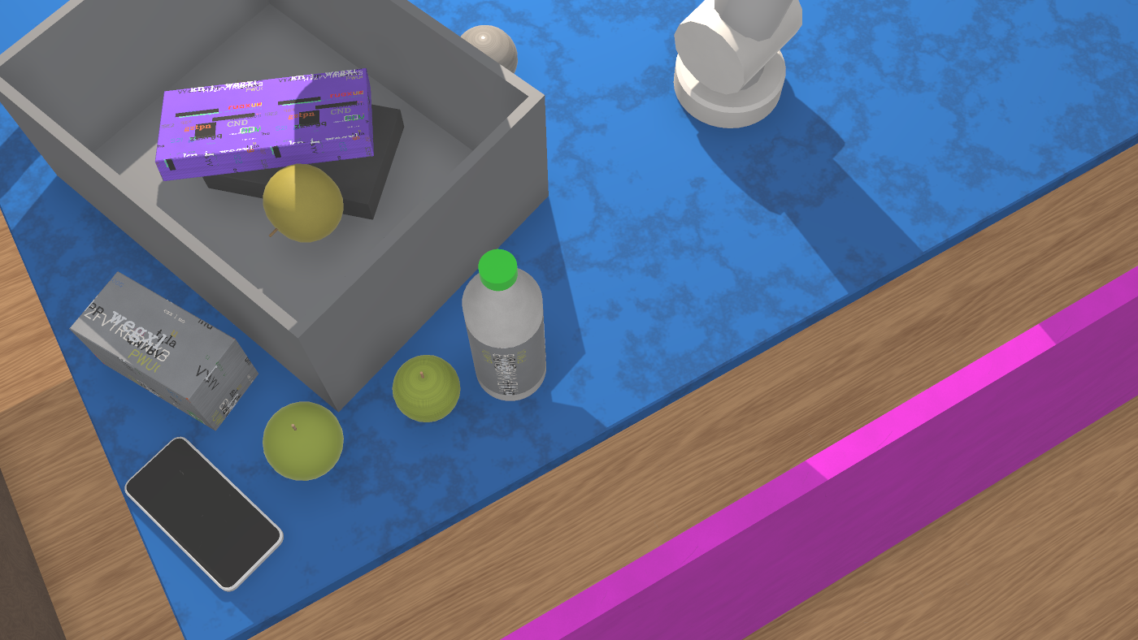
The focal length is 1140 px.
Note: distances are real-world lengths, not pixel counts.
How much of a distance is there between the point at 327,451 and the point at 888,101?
0.673 meters

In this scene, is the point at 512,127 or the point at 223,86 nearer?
the point at 512,127

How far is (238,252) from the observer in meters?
1.116

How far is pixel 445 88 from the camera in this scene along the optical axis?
1.097m

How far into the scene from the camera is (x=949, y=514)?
179.7cm

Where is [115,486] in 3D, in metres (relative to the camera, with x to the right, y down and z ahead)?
(-0.725, 0.267, 1.820)

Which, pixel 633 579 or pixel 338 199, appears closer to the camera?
pixel 633 579

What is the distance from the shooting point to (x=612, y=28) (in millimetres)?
1232

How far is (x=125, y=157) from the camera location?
1.162 metres

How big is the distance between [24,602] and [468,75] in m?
1.103

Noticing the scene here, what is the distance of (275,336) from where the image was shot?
96.9 centimetres

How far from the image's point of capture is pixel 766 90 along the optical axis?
1.155 m

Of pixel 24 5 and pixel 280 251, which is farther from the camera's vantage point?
pixel 24 5

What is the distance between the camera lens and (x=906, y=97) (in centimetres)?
119.3

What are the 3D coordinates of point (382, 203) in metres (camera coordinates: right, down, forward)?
(-0.186, -0.117, 1.138)

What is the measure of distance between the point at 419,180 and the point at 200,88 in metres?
0.228

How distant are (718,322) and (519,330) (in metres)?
0.246
